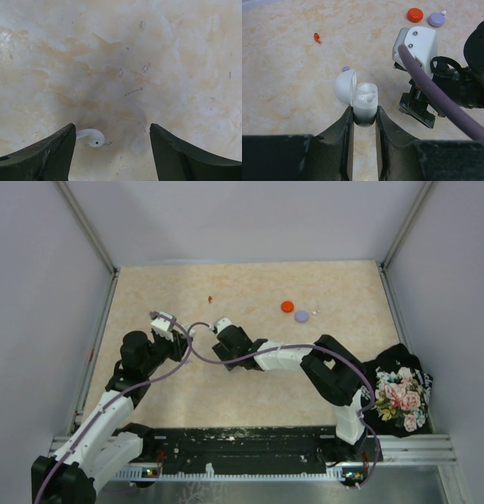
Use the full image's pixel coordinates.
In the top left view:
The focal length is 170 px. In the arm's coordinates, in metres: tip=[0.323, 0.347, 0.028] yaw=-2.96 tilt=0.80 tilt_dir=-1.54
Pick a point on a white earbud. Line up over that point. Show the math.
White earbud: at (93, 138)
Spot straight below the gripper: (112, 124)
Gap right in the picture ≈ -0.018 m
Gap up in the picture ≈ -0.013 m
Picture right, in the arm's axes = (cos(yaw), sin(yaw)) = (cos(-2.96), sin(-2.96)) = (-0.984, -0.181)
Picture up, in the arm's axes = (-sin(yaw), cos(yaw)) = (0.181, -0.984)
Move = gap right · picture right + gap up · picture up = -0.018 · (-0.984, -0.181) + (-0.013) · (0.181, -0.984) = (0.015, 0.016) m
New position = tip + move = (0.323, 0.347) + (0.015, 0.016) = (0.338, 0.363) m
Distance to move = √(0.015² + 0.016²) = 0.022 m
Lined up already (within 0.02 m)? 0.022 ≥ 0.02, so no
